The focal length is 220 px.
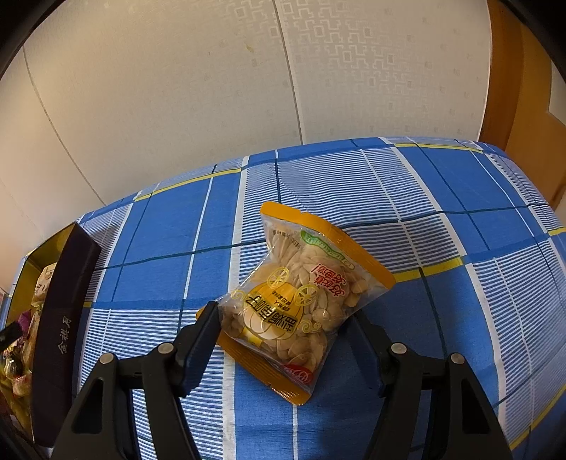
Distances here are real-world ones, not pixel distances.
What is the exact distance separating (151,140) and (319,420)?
0.362 meters

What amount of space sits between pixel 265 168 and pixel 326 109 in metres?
0.127

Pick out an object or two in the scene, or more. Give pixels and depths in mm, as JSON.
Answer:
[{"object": "blue plaid cloth", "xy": [460, 212], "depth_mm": 142}, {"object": "pumpkin-seed bag", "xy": [304, 294], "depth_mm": 99}]

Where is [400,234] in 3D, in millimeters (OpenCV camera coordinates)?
(89, -9, 145)

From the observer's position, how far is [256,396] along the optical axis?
10.1 cm

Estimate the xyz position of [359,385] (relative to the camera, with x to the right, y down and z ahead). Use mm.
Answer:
(42, 75, 95)

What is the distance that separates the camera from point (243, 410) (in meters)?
0.097

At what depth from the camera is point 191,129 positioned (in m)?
0.248

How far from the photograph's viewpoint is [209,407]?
10.0 cm

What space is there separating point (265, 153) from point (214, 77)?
0.404ft

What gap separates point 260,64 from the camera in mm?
190

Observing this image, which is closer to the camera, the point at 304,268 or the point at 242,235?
the point at 304,268

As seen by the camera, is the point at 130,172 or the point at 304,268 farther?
the point at 130,172

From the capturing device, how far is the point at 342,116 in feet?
0.826

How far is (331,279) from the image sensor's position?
10.0cm

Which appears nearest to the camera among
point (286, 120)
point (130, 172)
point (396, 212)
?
point (396, 212)

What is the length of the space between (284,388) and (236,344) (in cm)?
3.5

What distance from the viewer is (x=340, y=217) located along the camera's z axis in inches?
6.47
